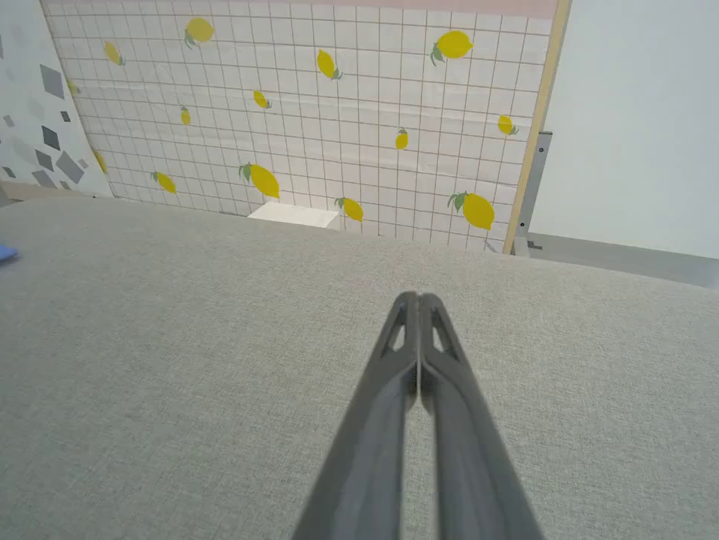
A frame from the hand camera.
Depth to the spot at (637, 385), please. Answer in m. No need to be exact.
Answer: 0.26m
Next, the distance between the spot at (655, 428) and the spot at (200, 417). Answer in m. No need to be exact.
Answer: 0.31m
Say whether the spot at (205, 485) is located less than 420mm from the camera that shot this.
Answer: yes
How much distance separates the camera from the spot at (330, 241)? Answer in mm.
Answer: 449mm
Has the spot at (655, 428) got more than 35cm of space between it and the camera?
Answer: no
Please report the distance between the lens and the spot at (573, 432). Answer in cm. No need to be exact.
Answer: 23cm
